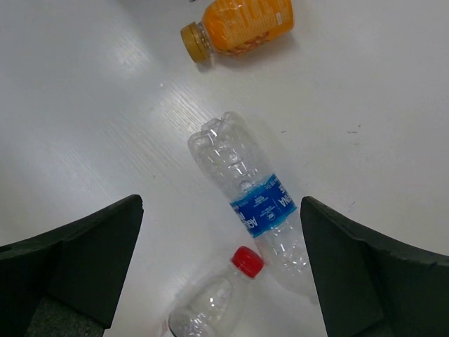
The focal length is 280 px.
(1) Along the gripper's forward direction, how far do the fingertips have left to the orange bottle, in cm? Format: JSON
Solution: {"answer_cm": 20.6}
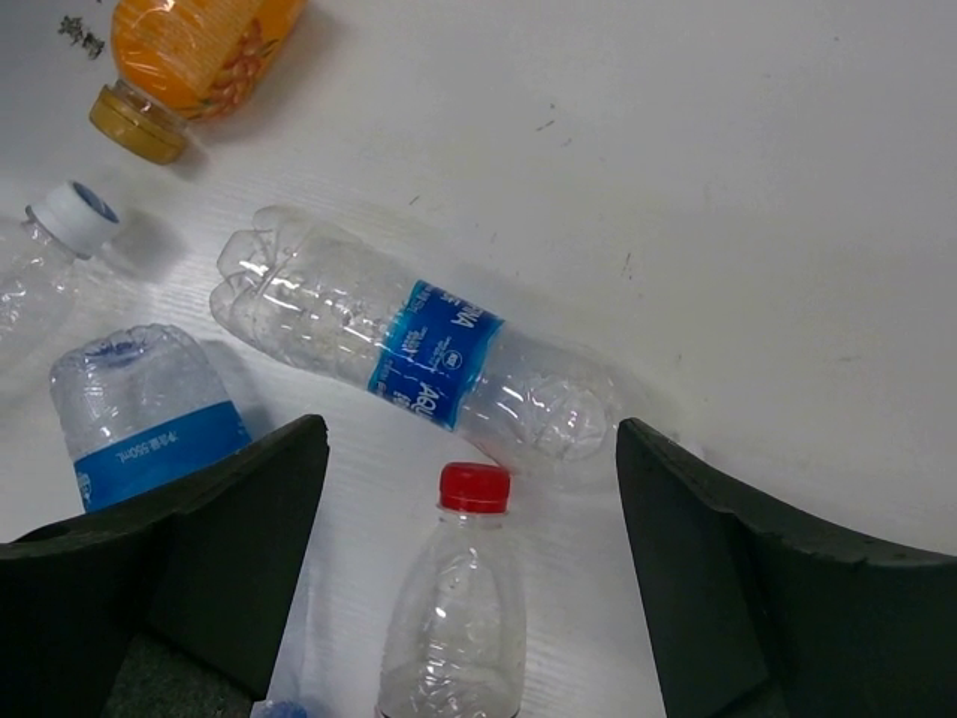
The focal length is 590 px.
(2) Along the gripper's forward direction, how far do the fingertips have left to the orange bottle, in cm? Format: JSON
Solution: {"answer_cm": 19.4}
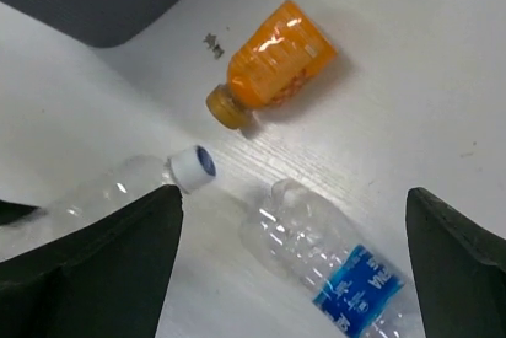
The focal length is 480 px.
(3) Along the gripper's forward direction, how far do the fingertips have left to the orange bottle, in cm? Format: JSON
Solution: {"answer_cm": 22.0}
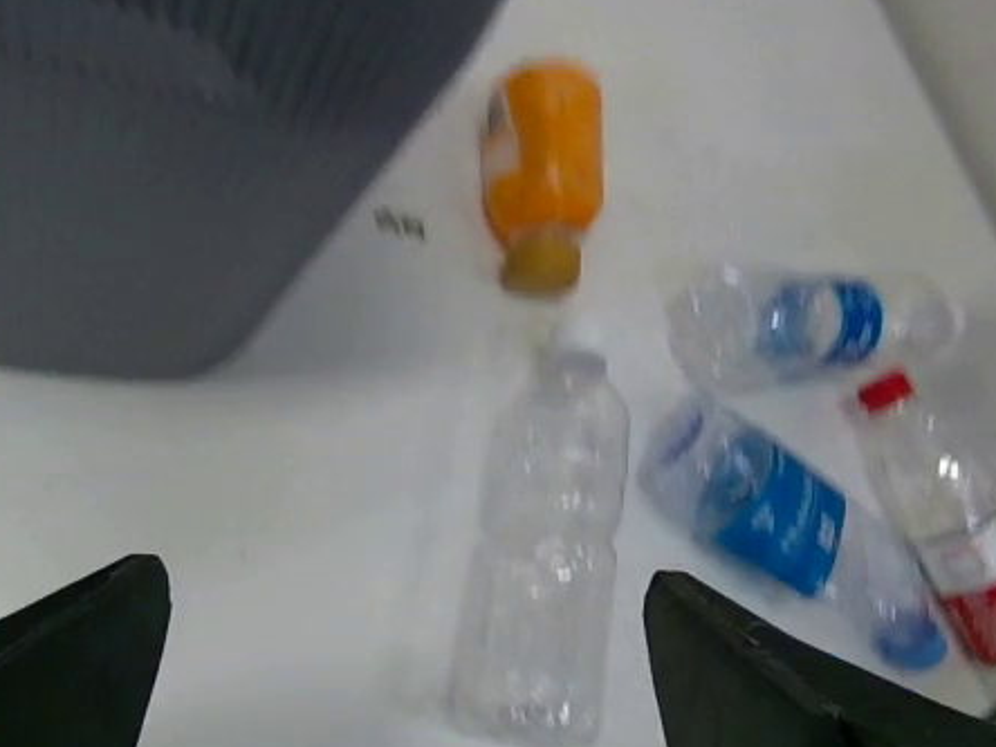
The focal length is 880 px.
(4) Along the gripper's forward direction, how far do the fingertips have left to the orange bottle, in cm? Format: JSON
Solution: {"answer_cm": 35.2}
